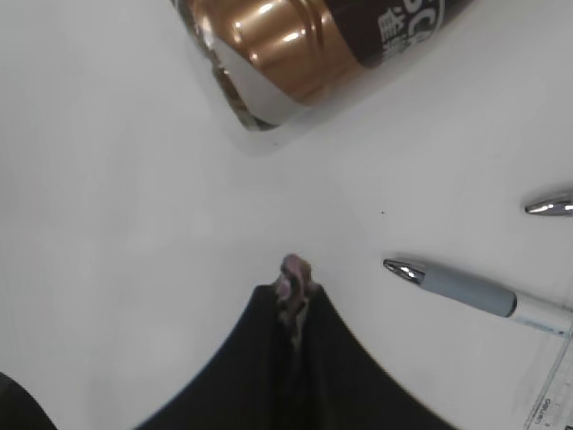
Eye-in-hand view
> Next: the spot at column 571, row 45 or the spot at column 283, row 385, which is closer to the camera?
the spot at column 283, row 385
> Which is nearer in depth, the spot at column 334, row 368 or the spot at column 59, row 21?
the spot at column 334, row 368
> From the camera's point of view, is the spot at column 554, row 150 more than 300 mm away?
no
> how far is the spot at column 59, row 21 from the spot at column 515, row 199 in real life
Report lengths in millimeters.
197 mm
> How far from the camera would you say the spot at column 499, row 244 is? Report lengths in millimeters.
196 mm
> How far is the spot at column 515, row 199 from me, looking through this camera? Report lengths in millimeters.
193 mm
